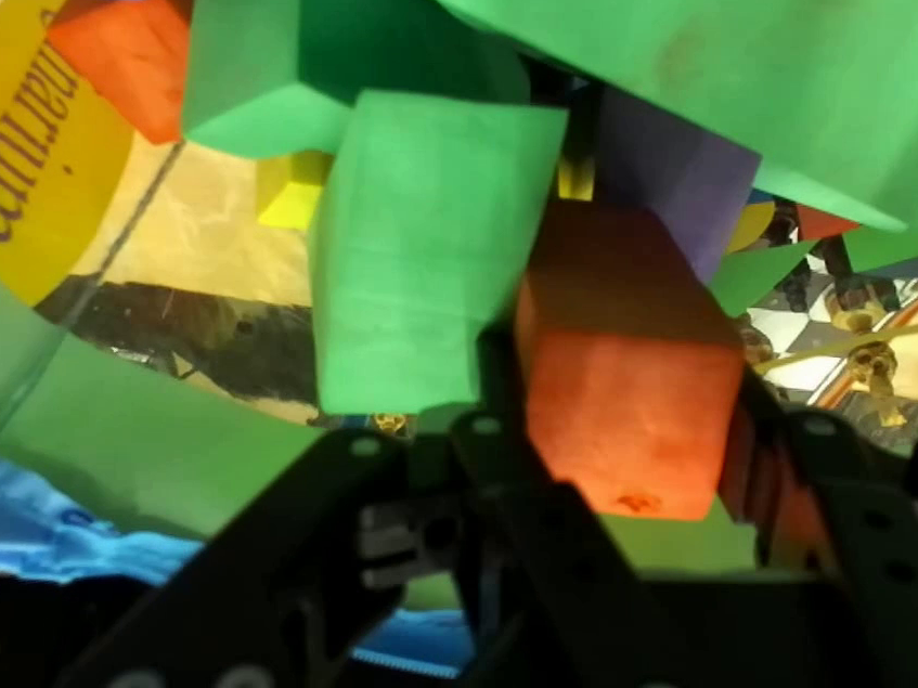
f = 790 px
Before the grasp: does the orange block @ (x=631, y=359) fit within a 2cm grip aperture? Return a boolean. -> False
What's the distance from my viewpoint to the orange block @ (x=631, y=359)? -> Looks like 14.0cm.
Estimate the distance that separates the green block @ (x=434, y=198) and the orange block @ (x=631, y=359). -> Best guess: 4.5cm.
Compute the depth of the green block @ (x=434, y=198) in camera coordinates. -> It's 14.3cm away.
